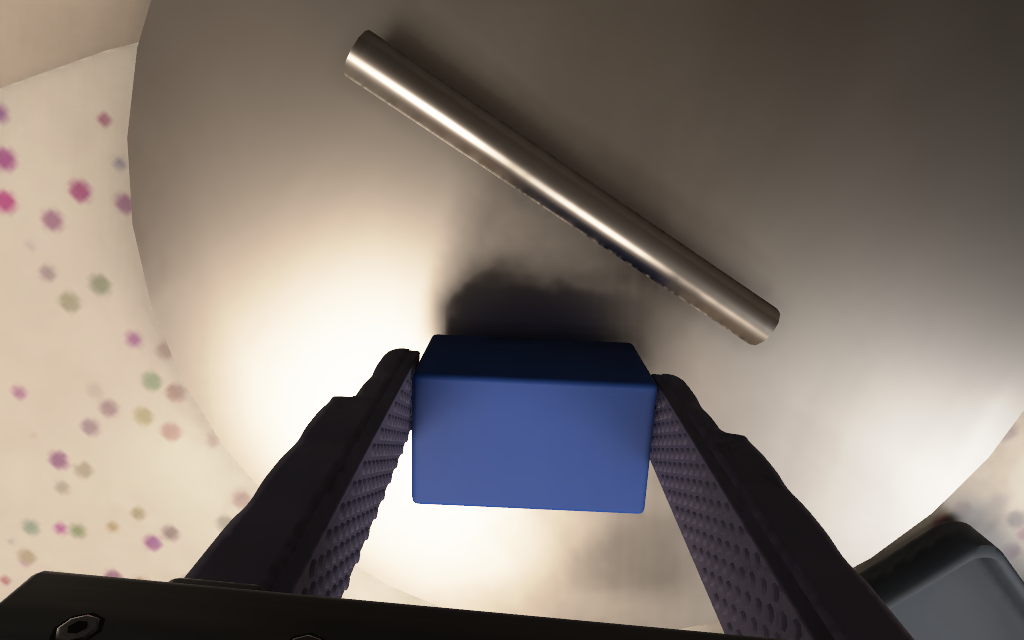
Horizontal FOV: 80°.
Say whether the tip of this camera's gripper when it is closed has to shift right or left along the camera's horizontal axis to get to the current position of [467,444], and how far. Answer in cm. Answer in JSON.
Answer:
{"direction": "left", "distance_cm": 2.1}

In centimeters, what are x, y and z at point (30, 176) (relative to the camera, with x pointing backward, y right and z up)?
(-25.1, -19.7, 5.9)

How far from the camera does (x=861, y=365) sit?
23.6 cm

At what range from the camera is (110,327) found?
267 mm

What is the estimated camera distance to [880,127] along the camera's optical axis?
0.21m

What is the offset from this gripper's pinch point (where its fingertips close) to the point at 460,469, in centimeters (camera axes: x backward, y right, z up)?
(1.3, -2.3, -2.2)

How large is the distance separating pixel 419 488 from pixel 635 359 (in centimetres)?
8.3

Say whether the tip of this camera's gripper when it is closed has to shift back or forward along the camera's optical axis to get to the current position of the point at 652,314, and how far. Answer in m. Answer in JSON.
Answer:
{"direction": "forward", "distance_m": 0.026}

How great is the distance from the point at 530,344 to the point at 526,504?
55mm

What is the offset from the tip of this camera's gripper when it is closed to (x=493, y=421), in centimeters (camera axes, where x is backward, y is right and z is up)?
(1.8, -1.2, -0.6)

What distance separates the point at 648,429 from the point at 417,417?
0.233ft

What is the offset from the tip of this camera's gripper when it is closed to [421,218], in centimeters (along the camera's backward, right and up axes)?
(-1.8, -4.0, 6.2)

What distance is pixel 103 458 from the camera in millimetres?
283

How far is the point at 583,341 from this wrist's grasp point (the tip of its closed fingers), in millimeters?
32

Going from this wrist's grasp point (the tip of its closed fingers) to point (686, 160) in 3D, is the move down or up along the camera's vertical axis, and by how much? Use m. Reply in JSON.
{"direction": "up", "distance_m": 0.082}

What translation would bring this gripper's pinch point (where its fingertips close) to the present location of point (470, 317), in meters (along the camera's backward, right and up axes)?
(-0.027, -0.023, 0.026)

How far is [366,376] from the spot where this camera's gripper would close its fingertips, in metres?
0.07

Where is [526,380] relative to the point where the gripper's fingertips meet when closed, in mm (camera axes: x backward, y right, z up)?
(21, -2, 7)

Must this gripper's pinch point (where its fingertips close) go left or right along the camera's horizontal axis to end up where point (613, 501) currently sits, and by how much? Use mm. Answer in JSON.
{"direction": "right", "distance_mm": 25}

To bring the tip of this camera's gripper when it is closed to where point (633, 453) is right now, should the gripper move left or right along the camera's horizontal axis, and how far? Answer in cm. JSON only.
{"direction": "right", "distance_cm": 3.1}
